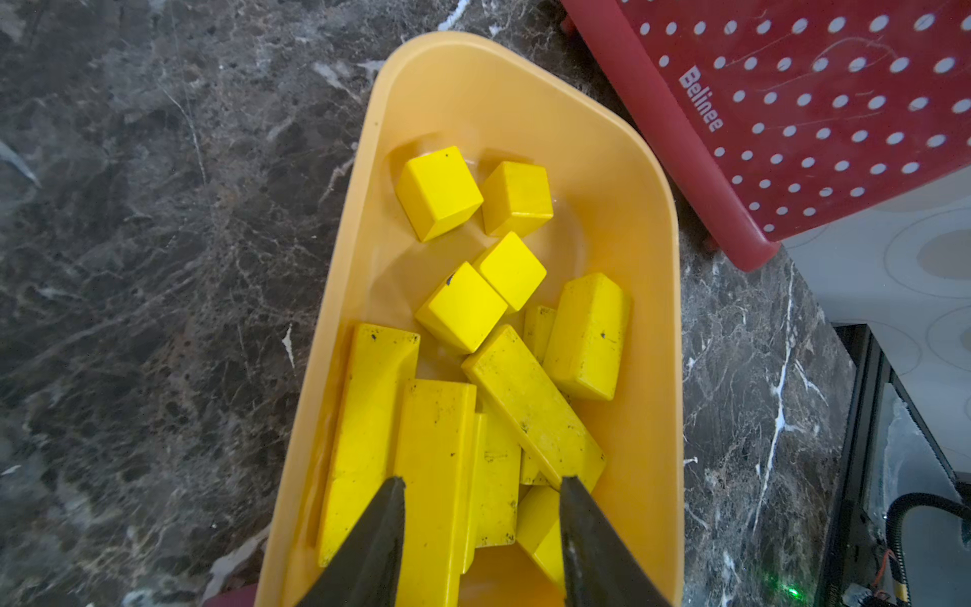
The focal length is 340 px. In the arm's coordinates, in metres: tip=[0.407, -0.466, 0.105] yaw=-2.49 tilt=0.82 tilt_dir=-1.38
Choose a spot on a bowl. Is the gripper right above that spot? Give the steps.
Bowl: at (639, 179)
Where the gripper would land: (424, 460)
Offset right in the image ≈ 0.111 m
Offset up in the image ≈ 0.136 m
Image right, in the arm's axes = (cos(yaw), sin(yaw)) = (cos(-2.49), sin(-2.49)) = (-0.795, -0.606)
Image up, in the arm's axes = (-sin(yaw), cos(yaw)) = (0.606, -0.795)
Move = offset right × image right + offset up × image up = 0.111 × (-0.795, -0.606) + 0.136 × (0.606, -0.795) = (-0.006, -0.175) m
New position = tip + move = (0.407, -0.466) + (-0.006, -0.175) = (0.401, -0.641) m
Length of the move = √((-0.006)² + (-0.175)²) = 0.175 m
Lined up (within 0.02 m)? 0.175 ≥ 0.02, so no
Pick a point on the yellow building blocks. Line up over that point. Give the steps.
Yellow building blocks: at (464, 309)
Where the gripper would land: (424, 460)
Offset right in the image ≈ 0.015 m
Offset up in the image ≈ 0.061 m
Image right, in the arm's axes = (cos(yaw), sin(yaw)) = (cos(-2.49), sin(-2.49)) = (-0.795, -0.606)
Image up, in the arm's axes = (-sin(yaw), cos(yaw)) = (0.606, -0.795)
Move = offset right × image right + offset up × image up = 0.015 × (-0.795, -0.606) + 0.061 × (0.606, -0.795) = (0.025, -0.058) m
New position = tip + move = (0.407, -0.466) + (0.025, -0.058) = (0.432, -0.524) m
Length of the move = √(0.025² + (-0.058)²) = 0.063 m
Already lined up (within 0.02 m)? 0.063 ≥ 0.02, so no
